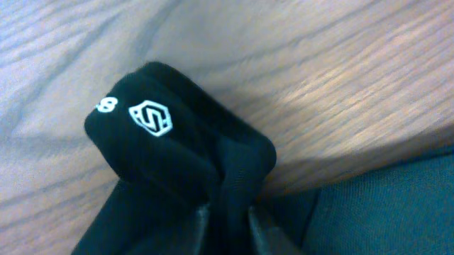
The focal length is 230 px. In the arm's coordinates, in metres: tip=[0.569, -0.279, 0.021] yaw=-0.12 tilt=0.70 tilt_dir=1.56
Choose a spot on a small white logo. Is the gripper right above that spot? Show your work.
Small white logo: pixel (106, 105)
Spot straight below the gripper: (230, 204)
Gap right in the picture ≈ -0.063 m
Gap up in the picture ≈ 0.049 m
Picture right, in the arm's axes = (cos(yaw), sin(yaw)) = (cos(-0.12), sin(-0.12)) = (0.993, -0.120)
Picture up, in the arm's axes = (-sin(yaw), cos(yaw)) = (0.120, 0.993)
Move = gap right × picture right + gap up × picture up = -0.063 × (0.993, -0.120) + 0.049 × (0.120, 0.993) = (-0.057, 0.056) m
Target = tip + move = (0.569, -0.279) + (-0.057, 0.056) = (0.512, -0.223) m
Length of the move = √((-0.057)² + 0.056²) = 0.080 m
Lined up (within 0.02 m)? 0.080 ≥ 0.02, so no
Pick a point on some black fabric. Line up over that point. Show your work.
Black fabric: pixel (186, 170)
Spot straight below the gripper: (230, 204)
Gap right in the picture ≈ -0.021 m
Gap up in the picture ≈ 0.017 m
Picture right, in the arm's axes = (cos(yaw), sin(yaw)) = (cos(-0.12), sin(-0.12)) = (0.993, -0.120)
Picture up, in the arm's axes = (-sin(yaw), cos(yaw)) = (0.120, 0.993)
Move = gap right × picture right + gap up × picture up = -0.021 × (0.993, -0.120) + 0.017 × (0.120, 0.993) = (-0.019, 0.019) m
Target = tip + move = (0.569, -0.279) + (-0.019, 0.019) = (0.550, -0.260) m
Length of the move = √((-0.019)² + 0.019²) = 0.027 m
Lined up before the move (within 0.02 m)? 0.027 ≥ 0.02, so no
